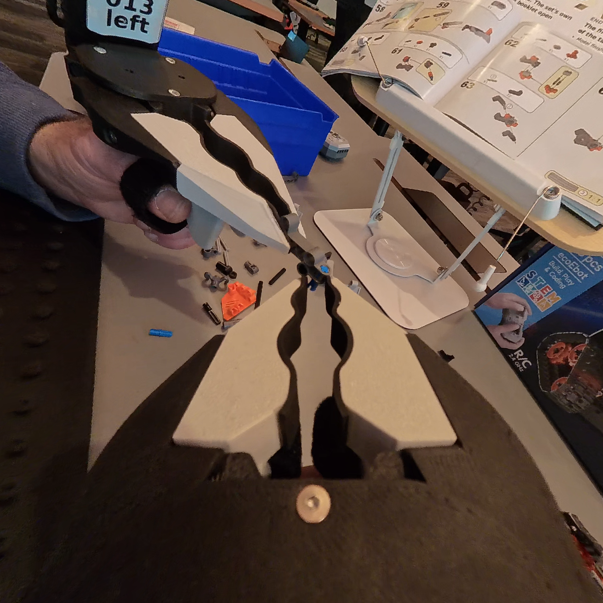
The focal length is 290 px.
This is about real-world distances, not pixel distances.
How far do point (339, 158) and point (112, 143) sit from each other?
0.531 metres

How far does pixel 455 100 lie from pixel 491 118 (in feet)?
0.128

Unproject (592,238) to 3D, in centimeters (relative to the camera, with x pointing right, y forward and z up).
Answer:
(24.1, 22.2, 5.2)

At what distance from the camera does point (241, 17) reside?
1.488 meters

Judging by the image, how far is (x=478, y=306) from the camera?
384mm

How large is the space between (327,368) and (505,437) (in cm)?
20.8

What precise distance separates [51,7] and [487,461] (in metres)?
2.526

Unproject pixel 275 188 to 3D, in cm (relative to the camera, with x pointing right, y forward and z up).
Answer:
(-1.3, 16.0, 6.2)

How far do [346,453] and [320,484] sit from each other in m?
0.184

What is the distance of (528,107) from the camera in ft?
0.808

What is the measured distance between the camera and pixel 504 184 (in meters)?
0.243

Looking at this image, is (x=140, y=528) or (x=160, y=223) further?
(x=160, y=223)

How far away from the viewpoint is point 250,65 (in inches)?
19.93

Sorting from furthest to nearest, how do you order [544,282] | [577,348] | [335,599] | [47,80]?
[47,80], [544,282], [577,348], [335,599]

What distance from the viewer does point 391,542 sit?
44 mm

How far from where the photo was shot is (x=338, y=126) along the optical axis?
2.430 ft

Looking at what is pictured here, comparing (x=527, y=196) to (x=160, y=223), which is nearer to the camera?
(x=160, y=223)

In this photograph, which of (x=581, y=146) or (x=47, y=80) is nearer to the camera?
(x=581, y=146)

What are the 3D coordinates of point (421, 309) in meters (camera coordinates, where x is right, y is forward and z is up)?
(0.157, 0.358, -0.010)

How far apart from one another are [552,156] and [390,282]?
7.72 inches

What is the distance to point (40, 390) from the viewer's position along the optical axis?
175 mm

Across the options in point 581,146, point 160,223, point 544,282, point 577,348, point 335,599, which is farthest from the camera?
point 544,282

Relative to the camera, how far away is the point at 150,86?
165mm
